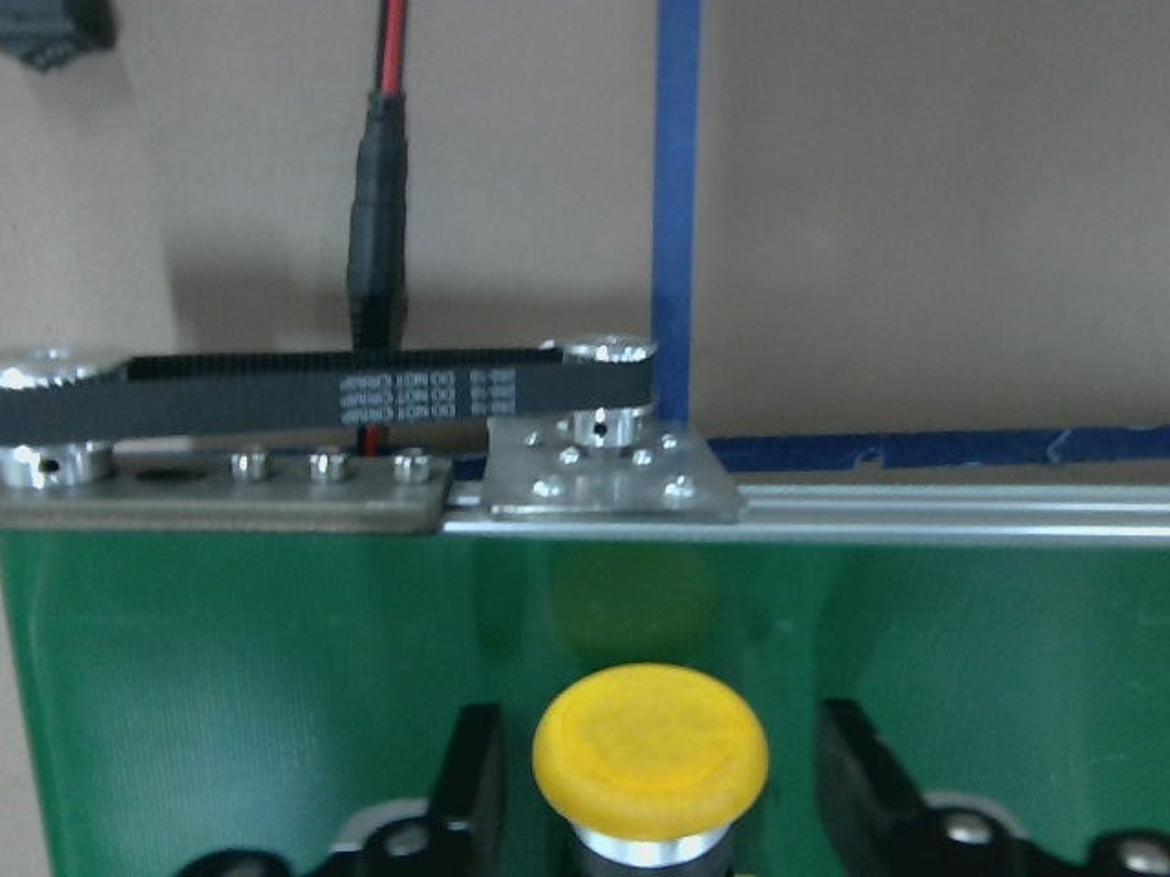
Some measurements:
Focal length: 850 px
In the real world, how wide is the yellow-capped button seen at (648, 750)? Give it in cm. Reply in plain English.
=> The yellow-capped button seen at (648, 750) is approximately 3.9 cm in width.
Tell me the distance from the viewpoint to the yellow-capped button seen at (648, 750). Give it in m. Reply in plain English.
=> The distance from the camera to the yellow-capped button seen at (648, 750) is 0.139 m.
